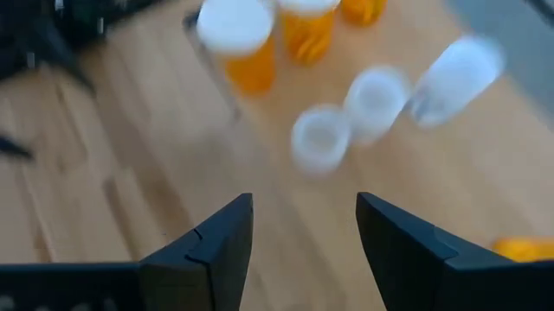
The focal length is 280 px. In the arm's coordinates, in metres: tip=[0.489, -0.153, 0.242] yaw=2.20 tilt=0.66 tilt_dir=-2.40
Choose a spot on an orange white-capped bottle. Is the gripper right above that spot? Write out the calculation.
Orange white-capped bottle: at (235, 22)
Going straight down, the gripper lands at: (309, 221)
Offset right in the picture ≈ -0.041 m
Offset up in the picture ≈ 0.110 m
Picture right, in the arm's axes = (cos(yaw), sin(yaw)) = (cos(2.20), sin(2.20)) = (-0.589, 0.808)
Picture up, in the arm's axes = (-sin(yaw), cos(yaw)) = (-0.808, -0.589)
Move = offset right × picture right + offset up × picture up = -0.041 × (-0.589, 0.808) + 0.110 × (-0.808, -0.589) = (-0.065, -0.098) m
Goal = tip + move = (0.489, -0.153) + (-0.065, -0.098) = (0.424, -0.251) m
Distance to move = √((-0.065)² + (-0.098)²) = 0.118 m
Lined up (within 0.02 m)? 0.118 ≥ 0.02, so no
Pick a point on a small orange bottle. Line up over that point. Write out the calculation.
Small orange bottle: at (357, 16)
Going straight down, the gripper lands at: (309, 221)
Offset right in the picture ≈ 0.042 m
Offset up in the picture ≈ 0.160 m
Picture right, in the arm's axes = (cos(yaw), sin(yaw)) = (cos(2.20), sin(2.20)) = (-0.589, 0.808)
Picture up, in the arm's axes = (-sin(yaw), cos(yaw)) = (-0.808, -0.589)
Move = offset right × picture right + offset up × picture up = 0.042 × (-0.589, 0.808) + 0.160 × (-0.808, -0.589) = (-0.154, -0.060) m
Goal = tip + move = (0.489, -0.153) + (-0.154, -0.060) = (0.335, -0.213) m
Distance to move = √((-0.154)² + (-0.060)²) = 0.165 m
Lined up before moving (within 0.02 m)? 0.165 ≥ 0.02, so no
